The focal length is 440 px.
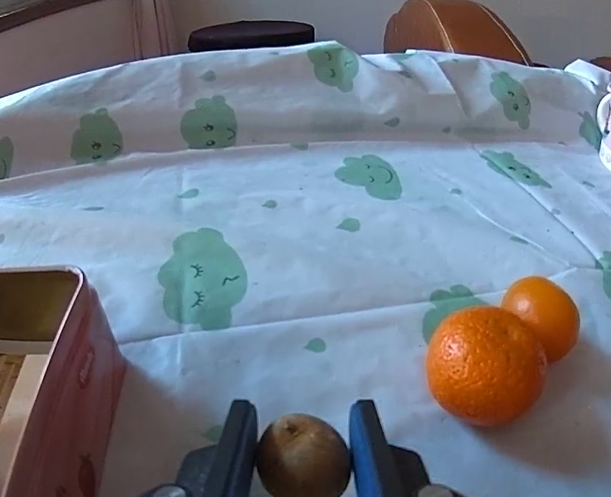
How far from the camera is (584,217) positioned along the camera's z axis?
0.273 metres

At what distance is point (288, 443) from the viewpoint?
10.4 cm

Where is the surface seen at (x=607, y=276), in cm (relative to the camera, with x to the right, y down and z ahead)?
(17.5, 1.1, 21.3)

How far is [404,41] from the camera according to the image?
62.55 inches

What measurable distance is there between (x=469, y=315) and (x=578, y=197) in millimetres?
228

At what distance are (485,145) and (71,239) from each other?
0.332 meters

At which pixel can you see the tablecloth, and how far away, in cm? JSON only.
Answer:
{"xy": [287, 211], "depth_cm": 26.0}

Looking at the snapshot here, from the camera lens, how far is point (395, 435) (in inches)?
5.67

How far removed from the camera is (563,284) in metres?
0.208

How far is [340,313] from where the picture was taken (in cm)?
19.3

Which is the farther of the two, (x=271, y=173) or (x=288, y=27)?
(x=288, y=27)

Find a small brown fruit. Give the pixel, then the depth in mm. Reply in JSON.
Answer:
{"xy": [305, 470], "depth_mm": 99}

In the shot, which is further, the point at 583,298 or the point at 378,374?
the point at 583,298

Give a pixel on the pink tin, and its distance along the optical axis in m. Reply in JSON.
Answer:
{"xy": [83, 358], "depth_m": 0.129}

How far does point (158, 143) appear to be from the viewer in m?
0.325

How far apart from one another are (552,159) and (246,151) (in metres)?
0.271

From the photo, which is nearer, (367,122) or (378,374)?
(378,374)

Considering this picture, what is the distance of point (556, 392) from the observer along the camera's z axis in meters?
0.156

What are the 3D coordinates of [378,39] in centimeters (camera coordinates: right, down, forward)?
(40.1, -117.0, 223.5)

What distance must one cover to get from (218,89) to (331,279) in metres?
0.211
